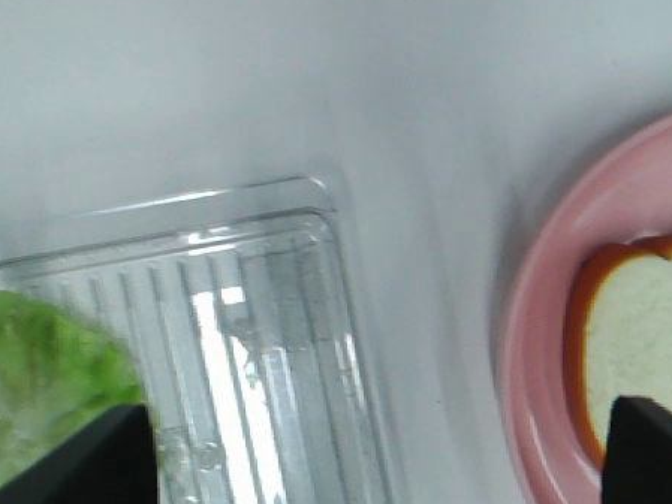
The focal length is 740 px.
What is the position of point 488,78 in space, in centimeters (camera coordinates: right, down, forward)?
(6.1, -6.9, 29.2)

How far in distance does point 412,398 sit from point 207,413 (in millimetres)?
81

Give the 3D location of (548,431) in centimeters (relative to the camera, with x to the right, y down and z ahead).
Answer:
(8.3, 7.0, 28.6)

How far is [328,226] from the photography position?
0.29 metres

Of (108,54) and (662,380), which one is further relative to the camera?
(108,54)

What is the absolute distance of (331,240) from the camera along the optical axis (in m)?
0.29

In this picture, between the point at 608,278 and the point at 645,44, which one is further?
the point at 645,44

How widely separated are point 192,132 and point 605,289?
0.551 ft

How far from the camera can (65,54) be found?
0.29 meters

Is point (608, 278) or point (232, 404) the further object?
point (232, 404)

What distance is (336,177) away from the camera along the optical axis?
0.29m

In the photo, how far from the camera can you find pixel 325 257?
0.956 feet

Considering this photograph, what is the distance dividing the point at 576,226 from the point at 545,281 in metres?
0.03

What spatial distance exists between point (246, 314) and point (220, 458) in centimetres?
5.7

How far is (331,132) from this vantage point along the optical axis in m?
0.29

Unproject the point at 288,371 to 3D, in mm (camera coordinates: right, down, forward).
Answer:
(-19, 47, 292)

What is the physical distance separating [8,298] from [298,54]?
13.9 cm

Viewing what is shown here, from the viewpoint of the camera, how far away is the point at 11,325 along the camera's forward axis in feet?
0.89

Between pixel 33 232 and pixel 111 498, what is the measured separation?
20.8 cm

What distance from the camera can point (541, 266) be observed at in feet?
0.92

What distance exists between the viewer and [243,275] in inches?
11.45
